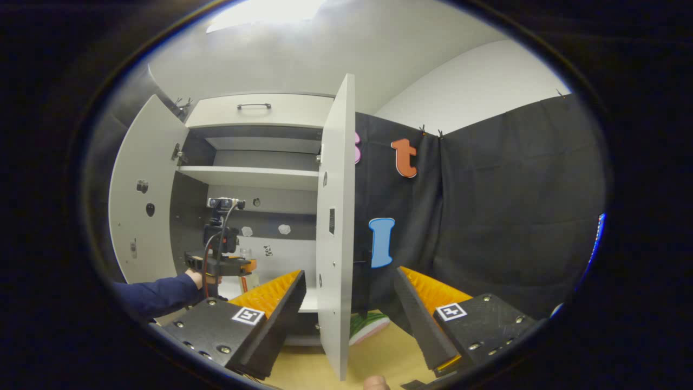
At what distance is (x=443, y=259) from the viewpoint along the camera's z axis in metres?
0.93

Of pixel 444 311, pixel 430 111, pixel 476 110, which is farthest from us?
pixel 430 111

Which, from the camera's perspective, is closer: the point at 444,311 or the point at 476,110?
the point at 444,311

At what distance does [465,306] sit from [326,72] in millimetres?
2044

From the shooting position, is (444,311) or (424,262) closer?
(444,311)

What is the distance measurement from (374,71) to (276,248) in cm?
202.6

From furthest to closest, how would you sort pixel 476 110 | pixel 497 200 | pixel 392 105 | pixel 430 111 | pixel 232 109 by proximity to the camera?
pixel 392 105 > pixel 430 111 > pixel 476 110 > pixel 497 200 > pixel 232 109

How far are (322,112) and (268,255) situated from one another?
0.66 meters

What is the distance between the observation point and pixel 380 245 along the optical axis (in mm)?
929

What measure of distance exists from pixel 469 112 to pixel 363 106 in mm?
1567

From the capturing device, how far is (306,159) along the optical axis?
73.5 centimetres

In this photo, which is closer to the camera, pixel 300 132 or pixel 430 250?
pixel 300 132

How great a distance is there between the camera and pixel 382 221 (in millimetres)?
936

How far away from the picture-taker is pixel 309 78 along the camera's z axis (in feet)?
4.68

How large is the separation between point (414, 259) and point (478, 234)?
0.43 metres

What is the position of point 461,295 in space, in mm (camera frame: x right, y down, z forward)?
(76, 73, 80)

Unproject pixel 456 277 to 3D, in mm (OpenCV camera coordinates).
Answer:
(668, 545, 811)

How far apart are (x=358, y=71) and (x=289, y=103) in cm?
155.2

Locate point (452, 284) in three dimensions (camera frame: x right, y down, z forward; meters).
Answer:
(0.659, 0.607, 0.820)

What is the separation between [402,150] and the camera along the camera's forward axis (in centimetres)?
101.6

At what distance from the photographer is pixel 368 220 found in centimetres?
91.8

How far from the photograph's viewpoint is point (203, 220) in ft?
1.82

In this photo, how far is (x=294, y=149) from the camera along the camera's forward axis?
2.200 ft
